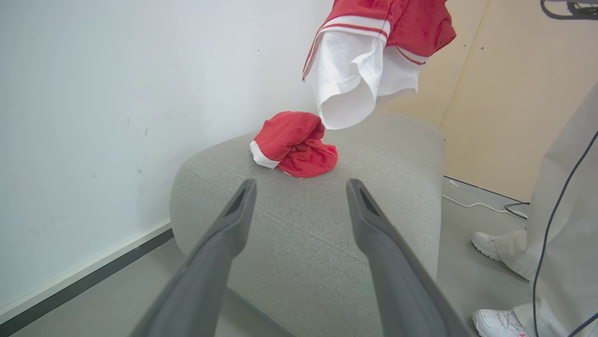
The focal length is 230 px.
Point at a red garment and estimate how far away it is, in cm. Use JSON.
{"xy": [294, 144], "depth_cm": 43.9}
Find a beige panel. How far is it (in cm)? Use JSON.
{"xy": [514, 93], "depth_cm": 112.6}
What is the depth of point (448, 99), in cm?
128.3
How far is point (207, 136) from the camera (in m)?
0.681
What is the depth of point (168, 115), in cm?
55.8
